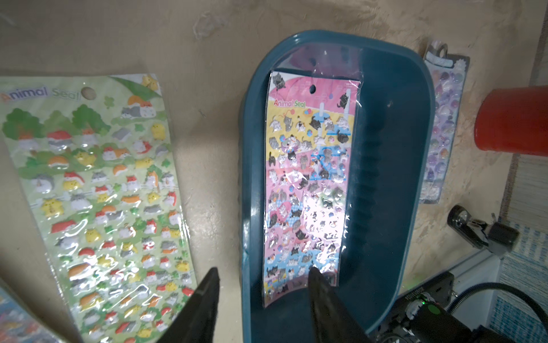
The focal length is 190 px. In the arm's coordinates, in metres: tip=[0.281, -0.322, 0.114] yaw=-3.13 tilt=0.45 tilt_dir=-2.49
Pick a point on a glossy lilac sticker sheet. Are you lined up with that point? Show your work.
Glossy lilac sticker sheet: at (311, 106)
Where the gripper would land: (245, 236)
Gap right in the picture ≈ 0.084 m
Gap up in the picture ≈ 0.084 m
Picture right, in the arm's axes = (cos(yaw), sin(yaw)) = (cos(-3.13), sin(-3.13)) = (-1.000, -0.012)
Picture up, in the arm's axes = (-sin(yaw), cos(yaw)) = (0.012, -1.000)
Move = gap right · picture right + gap up · picture up = 0.084 · (-1.000, -0.012) + 0.084 · (0.012, -1.000) = (-0.083, -0.085) m
Target = tip + move = (0.281, -0.322) + (-0.083, -0.085) = (0.198, -0.407) m
Distance to move = √((-0.083)² + (-0.085)²) = 0.119 m
Lined up (within 0.02 m)? 0.119 ≥ 0.02, so no
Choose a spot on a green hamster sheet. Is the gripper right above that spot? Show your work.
Green hamster sheet: at (86, 130)
Where the gripper would land: (245, 236)
Gap right in the picture ≈ -0.097 m
Gap up in the picture ≈ 0.065 m
Picture right, in the arm's axes = (cos(yaw), sin(yaw)) = (cos(-3.13), sin(-3.13)) = (-1.000, -0.012)
Picture up, in the arm's axes = (-sin(yaw), cos(yaw)) = (0.012, -1.000)
Move = gap right · picture right + gap up · picture up = -0.097 · (-1.000, -0.012) + 0.065 · (0.012, -1.000) = (0.098, -0.064) m
Target = tip + move = (0.281, -0.322) + (0.098, -0.064) = (0.379, -0.386) m
Distance to move = √(0.098² + (-0.064)²) = 0.117 m
Lined up (within 0.02 m)? 0.117 ≥ 0.02, so no
